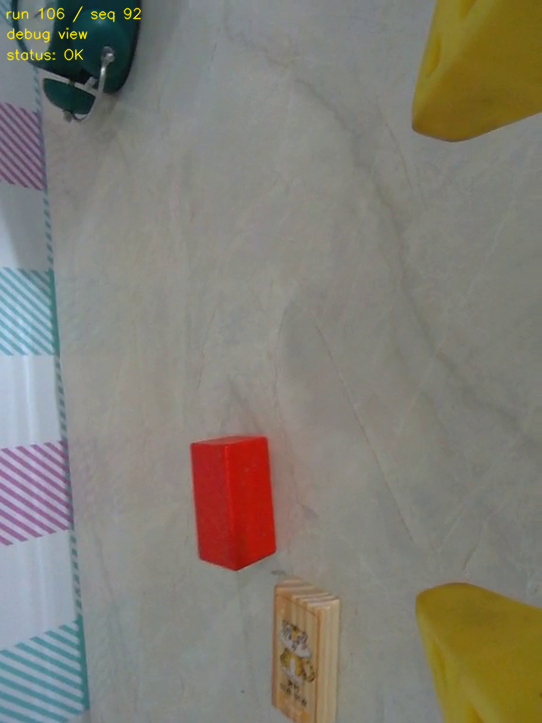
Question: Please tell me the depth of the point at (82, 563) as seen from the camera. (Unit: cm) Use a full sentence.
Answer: The point at (82, 563) appears at a camera distance of 39.6 centimetres.

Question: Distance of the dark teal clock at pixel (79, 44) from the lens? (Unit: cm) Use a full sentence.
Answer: In this image, the depth of the dark teal clock at pixel (79, 44) is roughly 27.9 centimetres.

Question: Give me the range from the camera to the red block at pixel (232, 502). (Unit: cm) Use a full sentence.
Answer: The distance from the camera to the red block at pixel (232, 502) is 20.9 centimetres.

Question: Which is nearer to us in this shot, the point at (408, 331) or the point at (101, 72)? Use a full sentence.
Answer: Between the point at (101, 72) and the point at (408, 331), the nearer to the camera turns out to be the point at (408, 331).

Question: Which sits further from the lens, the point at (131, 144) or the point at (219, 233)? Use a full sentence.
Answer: Of the point at (219, 233) and the point at (131, 144), the more remote from the camera is the point at (131, 144).

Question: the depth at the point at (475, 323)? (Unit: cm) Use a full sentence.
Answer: From the lens, the point at (475, 323) is about 15.7 centimetres away.

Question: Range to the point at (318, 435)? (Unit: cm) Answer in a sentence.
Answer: The distance between the camera and the point at (318, 435) comes out to 20.6 centimetres.

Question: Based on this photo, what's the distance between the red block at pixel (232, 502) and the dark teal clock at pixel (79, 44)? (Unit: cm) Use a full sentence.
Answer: The real-world distance between the red block at pixel (232, 502) and the dark teal clock at pixel (79, 44) is approximately 29.7 centimetres.

